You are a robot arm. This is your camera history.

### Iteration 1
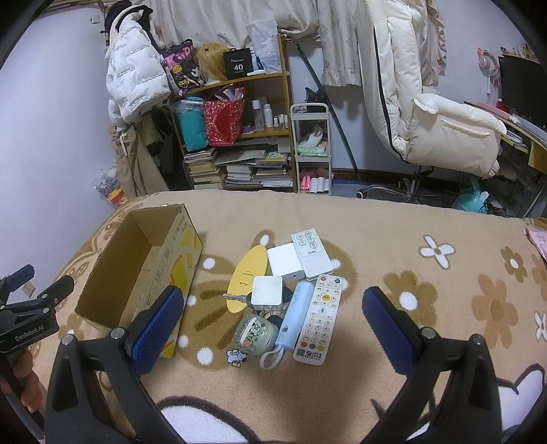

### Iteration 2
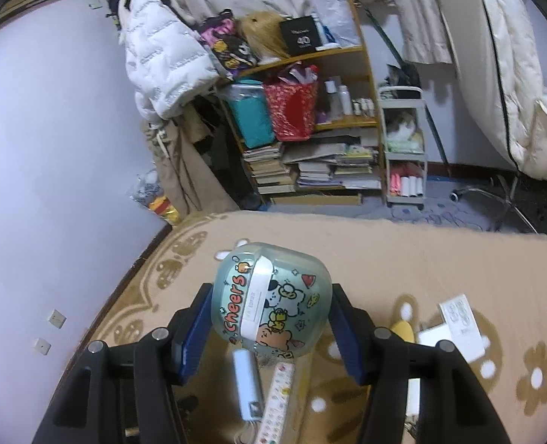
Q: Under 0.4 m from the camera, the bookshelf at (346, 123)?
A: no
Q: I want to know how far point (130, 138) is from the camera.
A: Estimated at 1.099 m.
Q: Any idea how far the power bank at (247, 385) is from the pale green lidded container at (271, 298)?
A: Just about 0.251 m.
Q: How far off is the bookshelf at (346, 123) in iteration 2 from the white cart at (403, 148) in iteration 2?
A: 0.265 m
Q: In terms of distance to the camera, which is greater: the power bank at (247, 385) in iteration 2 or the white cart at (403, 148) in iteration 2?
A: The white cart lies farther out.
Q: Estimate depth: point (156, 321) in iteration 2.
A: Point (156, 321) in iteration 2 sits about 0.411 m away.
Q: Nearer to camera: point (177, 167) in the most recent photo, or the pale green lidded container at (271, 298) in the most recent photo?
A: It looks like the pale green lidded container at (271, 298) in the most recent photo is nearer.
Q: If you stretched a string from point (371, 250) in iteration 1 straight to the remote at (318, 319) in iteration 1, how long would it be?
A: Around 0.179 m, point to point.
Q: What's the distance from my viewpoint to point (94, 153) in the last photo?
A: About 0.931 m from the camera.
